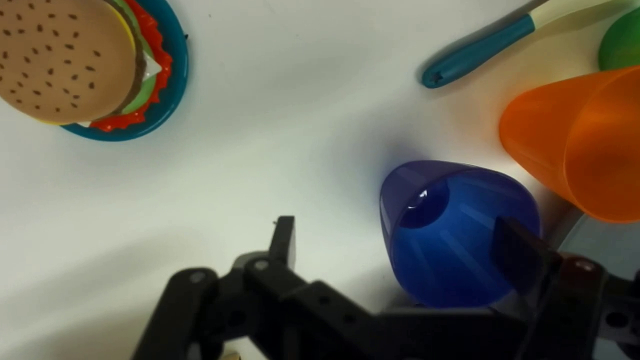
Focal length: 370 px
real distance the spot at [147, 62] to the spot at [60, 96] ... 4.3 centimetres
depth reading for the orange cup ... 19.5 centimetres
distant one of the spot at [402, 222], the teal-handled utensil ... The spot at [402, 222]
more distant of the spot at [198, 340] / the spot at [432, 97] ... The spot at [432, 97]
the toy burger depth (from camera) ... 15.1 centimetres
